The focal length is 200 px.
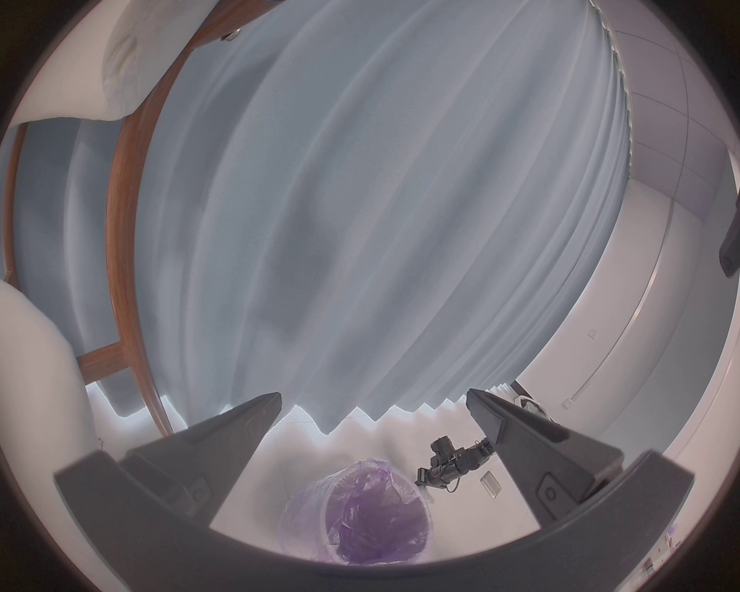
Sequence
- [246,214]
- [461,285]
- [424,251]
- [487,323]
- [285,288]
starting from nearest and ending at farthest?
1. [246,214]
2. [285,288]
3. [424,251]
4. [461,285]
5. [487,323]

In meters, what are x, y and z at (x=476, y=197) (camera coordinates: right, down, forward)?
(0.197, -0.186, 0.323)

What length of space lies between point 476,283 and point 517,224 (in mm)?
191

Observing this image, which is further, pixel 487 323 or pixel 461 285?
pixel 487 323

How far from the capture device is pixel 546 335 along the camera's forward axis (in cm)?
130.2

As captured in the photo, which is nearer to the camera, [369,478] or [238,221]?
[238,221]

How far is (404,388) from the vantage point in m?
0.68

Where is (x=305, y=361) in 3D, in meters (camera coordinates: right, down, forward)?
(-0.137, 0.134, 0.397)

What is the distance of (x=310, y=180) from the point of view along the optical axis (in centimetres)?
24.5

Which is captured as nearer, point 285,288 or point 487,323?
point 285,288

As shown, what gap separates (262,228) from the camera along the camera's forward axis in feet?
0.81

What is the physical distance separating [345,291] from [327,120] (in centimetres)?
27.6

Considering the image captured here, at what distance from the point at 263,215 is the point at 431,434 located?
1012mm

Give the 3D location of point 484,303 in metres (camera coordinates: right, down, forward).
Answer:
(0.338, 0.017, 0.546)

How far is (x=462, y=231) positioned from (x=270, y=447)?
71.3cm

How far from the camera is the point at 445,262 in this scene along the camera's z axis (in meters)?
0.39

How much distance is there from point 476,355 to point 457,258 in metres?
0.56

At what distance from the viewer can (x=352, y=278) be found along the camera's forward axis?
0.36 meters

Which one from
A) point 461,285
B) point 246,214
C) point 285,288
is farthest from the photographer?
point 461,285

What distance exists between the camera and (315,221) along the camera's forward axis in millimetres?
270

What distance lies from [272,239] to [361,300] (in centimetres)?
22.4

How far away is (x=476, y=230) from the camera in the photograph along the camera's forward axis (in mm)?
343

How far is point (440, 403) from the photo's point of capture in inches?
35.62
